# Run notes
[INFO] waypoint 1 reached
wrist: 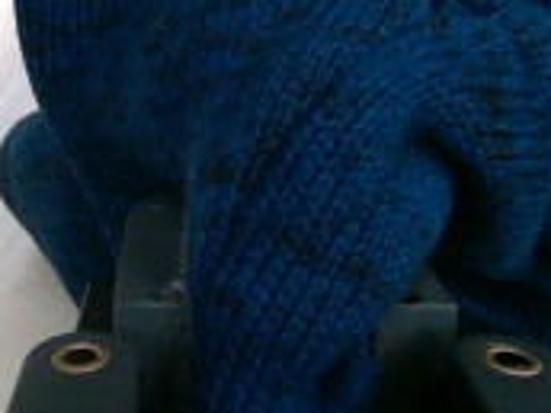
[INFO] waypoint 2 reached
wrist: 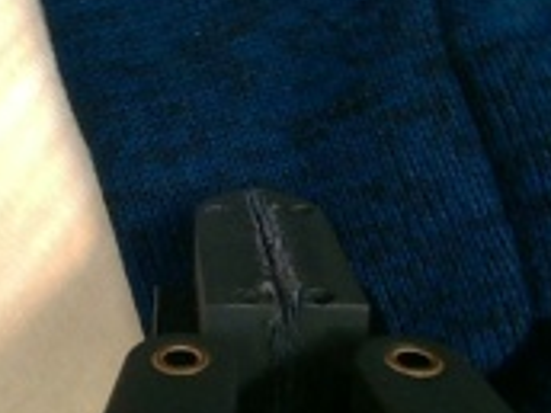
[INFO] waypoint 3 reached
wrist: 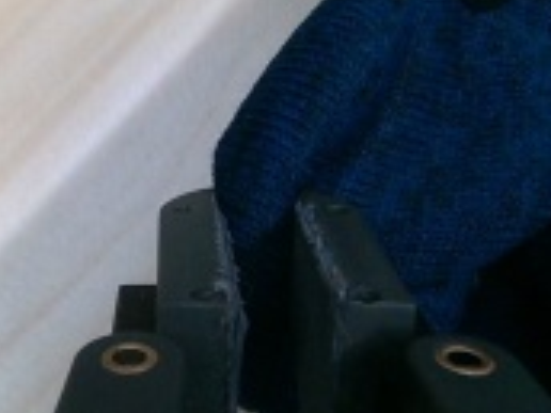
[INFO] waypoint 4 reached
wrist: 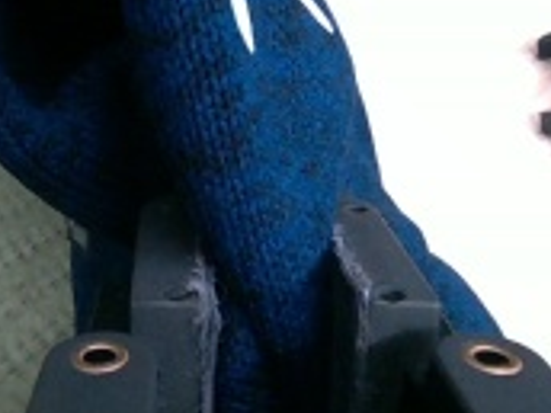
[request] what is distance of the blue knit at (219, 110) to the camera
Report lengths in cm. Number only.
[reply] 8.5
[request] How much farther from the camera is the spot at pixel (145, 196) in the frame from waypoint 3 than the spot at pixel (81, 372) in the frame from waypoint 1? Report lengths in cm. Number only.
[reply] 11.9
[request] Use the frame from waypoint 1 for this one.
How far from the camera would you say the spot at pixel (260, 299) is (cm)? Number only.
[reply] 7.2
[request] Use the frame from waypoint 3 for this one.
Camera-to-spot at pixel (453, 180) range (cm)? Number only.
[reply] 10.9
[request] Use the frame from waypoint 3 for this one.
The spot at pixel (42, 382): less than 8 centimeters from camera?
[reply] no
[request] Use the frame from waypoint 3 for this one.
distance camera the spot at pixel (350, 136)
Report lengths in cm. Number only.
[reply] 10.4
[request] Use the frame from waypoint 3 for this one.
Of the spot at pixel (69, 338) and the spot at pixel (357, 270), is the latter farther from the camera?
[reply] no
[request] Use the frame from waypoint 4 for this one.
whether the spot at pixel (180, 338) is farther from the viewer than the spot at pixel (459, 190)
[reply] no
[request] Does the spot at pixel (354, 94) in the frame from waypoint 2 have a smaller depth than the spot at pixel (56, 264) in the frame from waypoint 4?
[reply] yes
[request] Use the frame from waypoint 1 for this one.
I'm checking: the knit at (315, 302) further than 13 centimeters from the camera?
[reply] no
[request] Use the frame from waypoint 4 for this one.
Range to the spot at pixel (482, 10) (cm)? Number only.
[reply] 63.3
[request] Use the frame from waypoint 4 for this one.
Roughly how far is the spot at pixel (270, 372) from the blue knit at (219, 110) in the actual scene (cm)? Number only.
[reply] 3.5
